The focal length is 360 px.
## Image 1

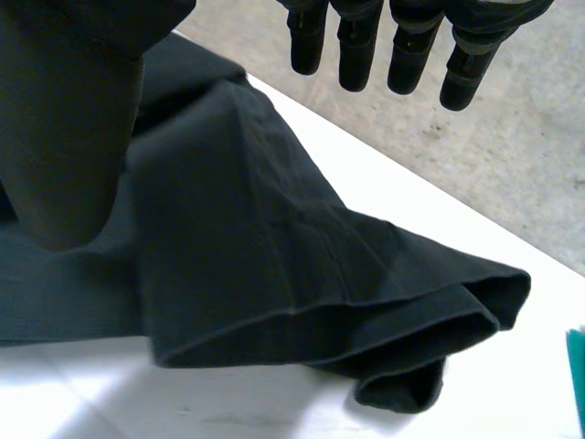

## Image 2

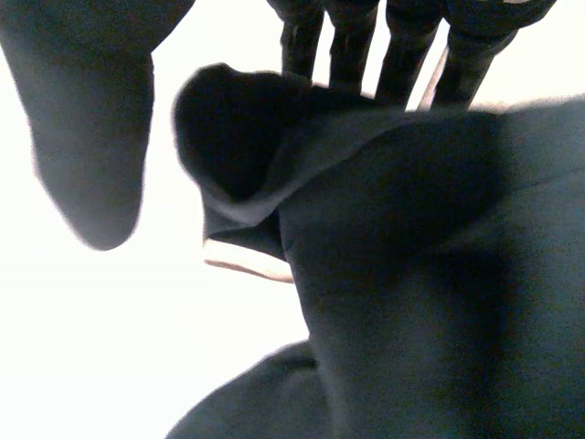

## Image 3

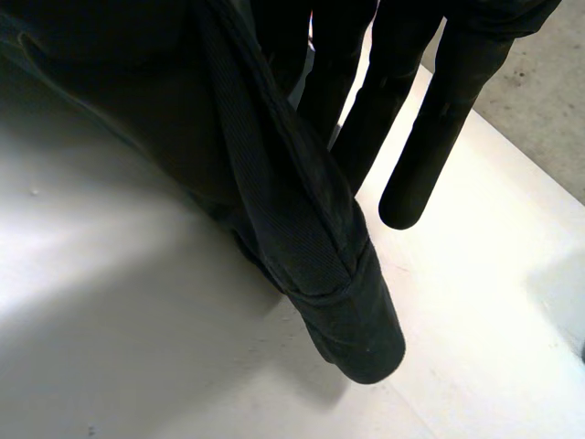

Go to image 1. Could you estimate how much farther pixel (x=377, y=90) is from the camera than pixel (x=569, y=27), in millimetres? 128 millimeters.
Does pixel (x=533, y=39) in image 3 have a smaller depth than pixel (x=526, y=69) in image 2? Yes.
